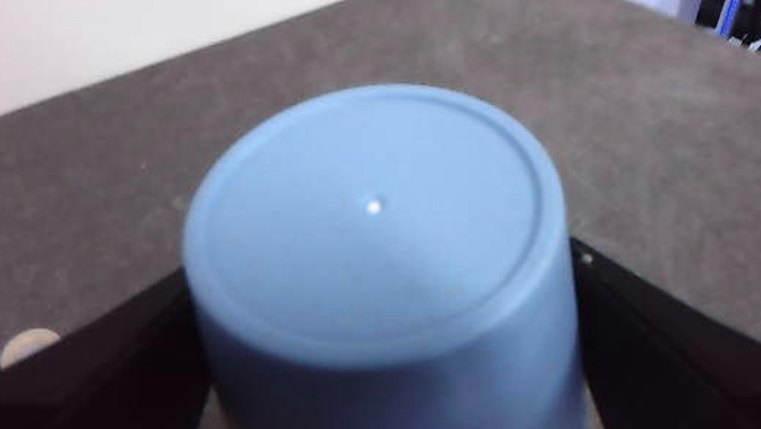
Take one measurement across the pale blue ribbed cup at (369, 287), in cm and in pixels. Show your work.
Actual span: about 5.3 cm
Edge pixels: (194, 298), (571, 275)
Apparent span = sqrt((571 - 194)^2 + (298 - 275)^2) = 378 px
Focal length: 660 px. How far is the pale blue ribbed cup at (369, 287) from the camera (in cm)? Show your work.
Distance from the camera = focal length * actual span / apparent span = 660 * 5.3 / 378 = 9.3 cm
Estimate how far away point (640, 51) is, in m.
0.685
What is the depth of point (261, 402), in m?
0.088
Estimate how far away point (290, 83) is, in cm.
62.4
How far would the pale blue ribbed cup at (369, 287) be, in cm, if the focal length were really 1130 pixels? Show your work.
Distance from the camera = focal length * actual span / apparent span = 1130 * 5.3 / 378 = 15.8 cm
